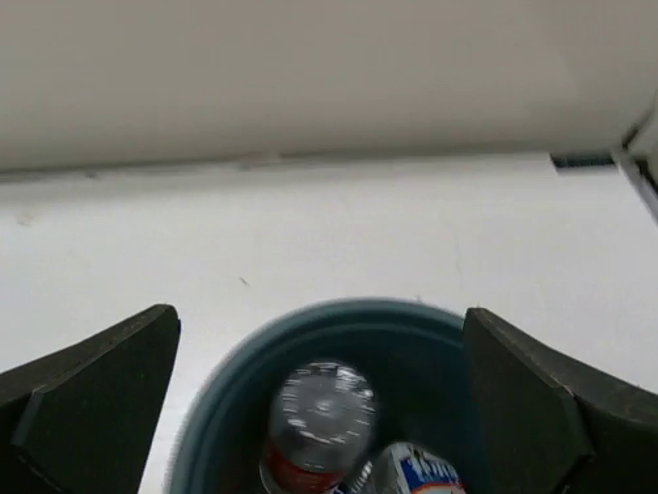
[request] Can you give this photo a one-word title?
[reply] Container
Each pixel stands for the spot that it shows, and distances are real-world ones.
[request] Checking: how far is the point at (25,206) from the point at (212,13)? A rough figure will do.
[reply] 0.31 meters.
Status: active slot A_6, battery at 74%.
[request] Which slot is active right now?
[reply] Slot A_6.
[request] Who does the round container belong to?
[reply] I can't tell from the photo who owns it.
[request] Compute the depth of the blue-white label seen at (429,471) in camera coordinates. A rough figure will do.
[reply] 0.34 meters.
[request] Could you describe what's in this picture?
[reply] A dark teal round container holding a couple of packaged items with colourful labels sits on a white surface, with two dark gripper fingers reaching in from the sides.
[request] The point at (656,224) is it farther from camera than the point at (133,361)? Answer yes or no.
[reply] Yes.
